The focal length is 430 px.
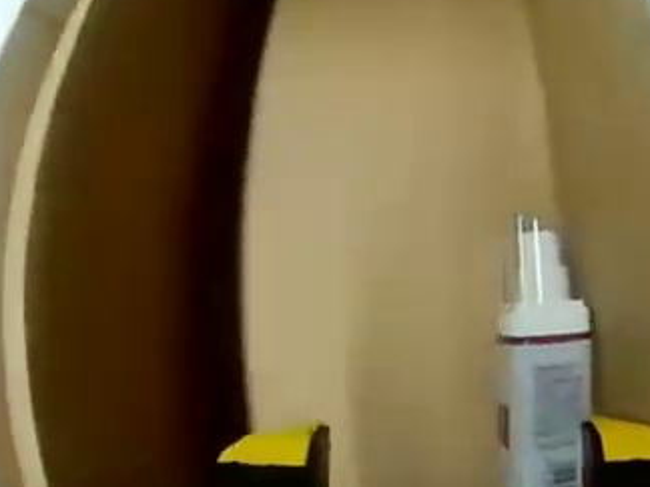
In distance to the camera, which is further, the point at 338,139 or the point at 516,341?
the point at 338,139

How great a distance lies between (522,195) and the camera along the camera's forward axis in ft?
0.485

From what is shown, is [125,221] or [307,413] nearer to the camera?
[125,221]

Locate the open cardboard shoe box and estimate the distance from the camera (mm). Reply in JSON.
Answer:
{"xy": [161, 163], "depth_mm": 143}

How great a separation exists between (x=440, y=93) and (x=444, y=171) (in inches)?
1.38

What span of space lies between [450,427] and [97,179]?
14.4 cm

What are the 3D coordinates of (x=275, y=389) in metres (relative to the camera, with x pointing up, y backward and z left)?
(-0.055, -0.156, 0.021)

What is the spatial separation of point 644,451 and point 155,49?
18.9 centimetres

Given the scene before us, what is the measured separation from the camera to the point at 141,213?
133 millimetres

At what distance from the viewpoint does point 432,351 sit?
0.477 ft

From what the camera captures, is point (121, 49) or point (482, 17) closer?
point (121, 49)

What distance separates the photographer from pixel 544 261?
0.391 feet

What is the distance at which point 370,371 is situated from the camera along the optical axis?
14.9cm

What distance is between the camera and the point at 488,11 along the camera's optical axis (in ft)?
0.544

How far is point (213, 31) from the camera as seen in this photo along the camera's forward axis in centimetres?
16.5

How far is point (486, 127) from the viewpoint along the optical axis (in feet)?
0.512

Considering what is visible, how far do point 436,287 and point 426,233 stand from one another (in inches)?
0.80

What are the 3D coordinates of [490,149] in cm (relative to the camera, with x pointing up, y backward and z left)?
(3.8, -15.4, -6.4)

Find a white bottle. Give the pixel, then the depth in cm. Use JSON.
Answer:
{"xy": [538, 403], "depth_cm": 10.8}
